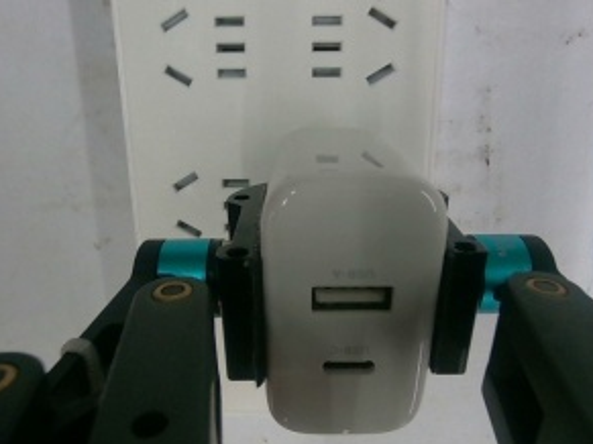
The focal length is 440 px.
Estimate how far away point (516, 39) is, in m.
0.14
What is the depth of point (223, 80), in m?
0.12
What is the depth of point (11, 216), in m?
0.16
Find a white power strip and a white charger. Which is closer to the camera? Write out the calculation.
White power strip: at (247, 70), depth ≈ 11.7 cm
White charger: at (355, 212), depth ≈ 7.7 cm
Compare the depths: 7.7 < 11.7
Answer: white charger
